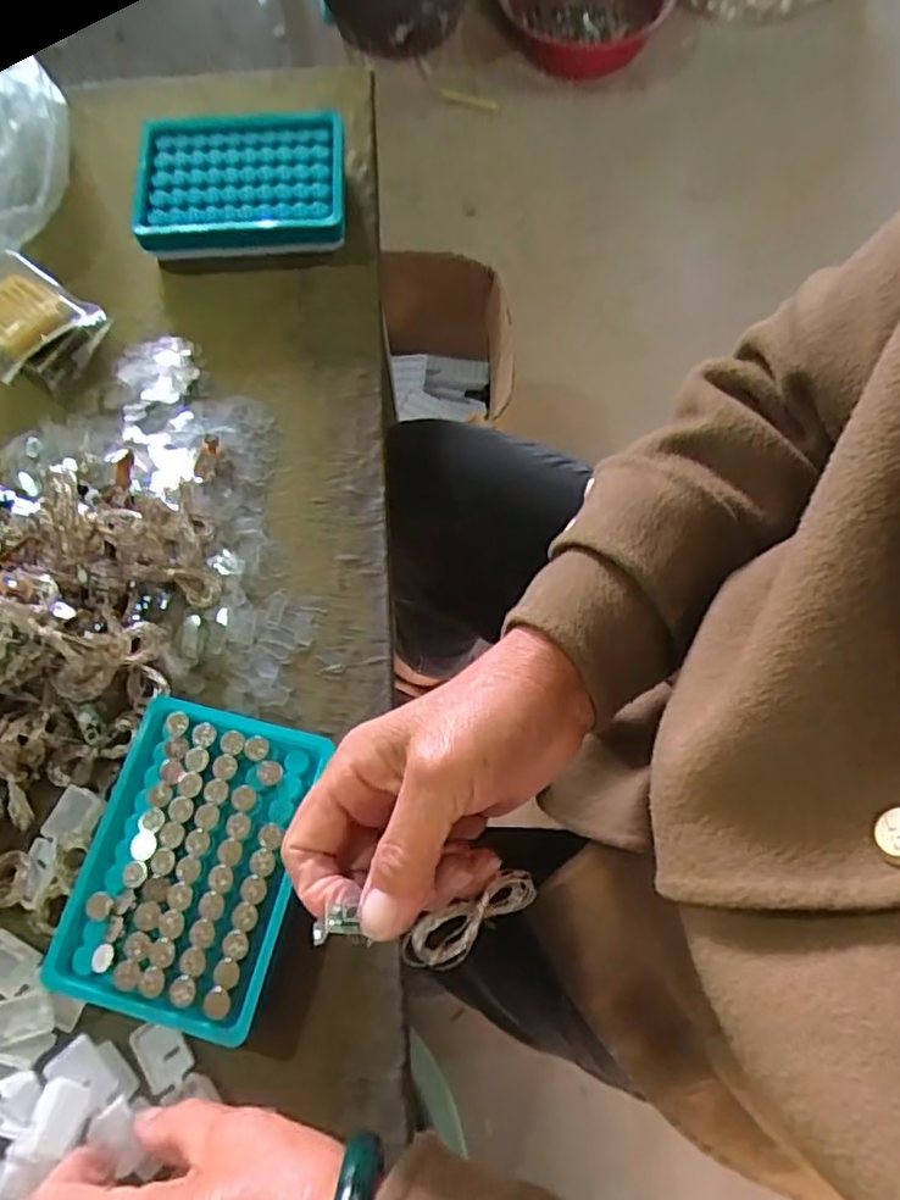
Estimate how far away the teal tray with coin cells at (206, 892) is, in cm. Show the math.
Endpoints: (236, 715), (139, 1020)
Physical size ≈ 14.7 cm
Size in the image = √((236 - 139)² + (1020 - 715)²) = 320 px
Focal length ≈ 710 px
Depth = focal length · physical size / size in the image = 710 · 14.7 / 320 = 32.6 cm
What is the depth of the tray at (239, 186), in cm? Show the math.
Endpoints: (135, 193), (345, 184)
Physical size ≈ 13.7 cm
Size in the image = √((345 - 135)² + (193 - 184)²) = 210 px
Depth = focal length · physical size / size in the image = 710 · 13.7 / 210 = 46.3 cm
